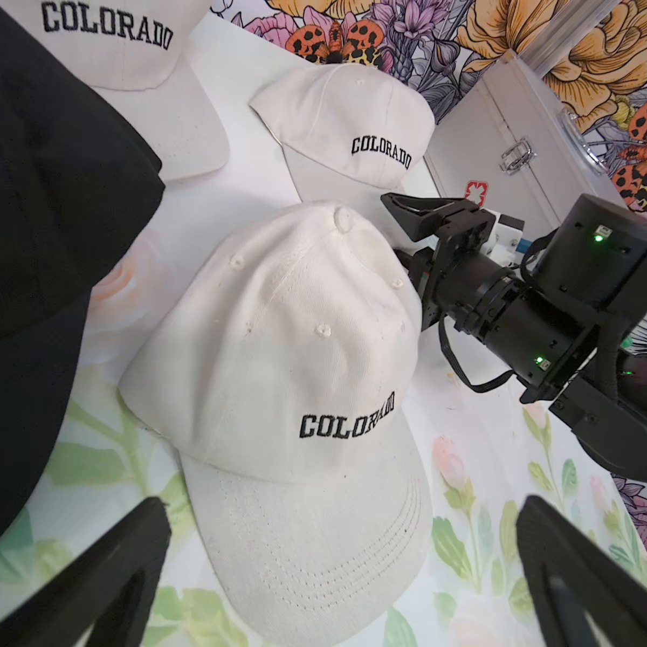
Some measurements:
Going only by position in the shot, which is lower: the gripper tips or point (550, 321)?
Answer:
the gripper tips
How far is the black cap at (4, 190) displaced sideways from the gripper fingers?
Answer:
115 millimeters left
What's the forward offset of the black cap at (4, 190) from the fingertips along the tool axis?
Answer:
64 millimeters
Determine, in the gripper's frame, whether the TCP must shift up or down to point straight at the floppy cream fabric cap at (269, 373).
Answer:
down
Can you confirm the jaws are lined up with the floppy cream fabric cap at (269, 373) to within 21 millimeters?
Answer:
nope
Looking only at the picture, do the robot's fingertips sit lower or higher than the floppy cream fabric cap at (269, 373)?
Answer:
lower
